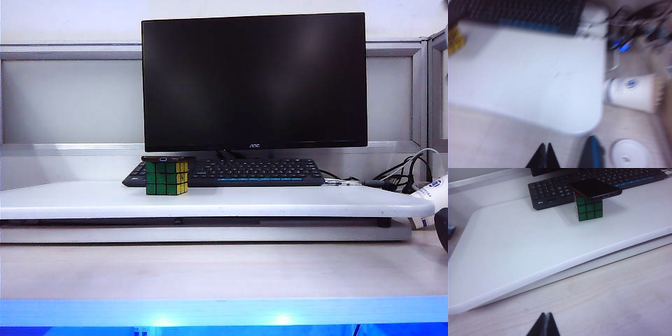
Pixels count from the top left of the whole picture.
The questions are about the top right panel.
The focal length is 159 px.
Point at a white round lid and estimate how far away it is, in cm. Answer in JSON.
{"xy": [628, 154], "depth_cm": 29.6}
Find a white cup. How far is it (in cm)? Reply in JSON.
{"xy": [631, 92], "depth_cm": 30.4}
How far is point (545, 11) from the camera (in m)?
0.463
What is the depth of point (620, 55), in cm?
46.5
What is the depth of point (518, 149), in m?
0.304
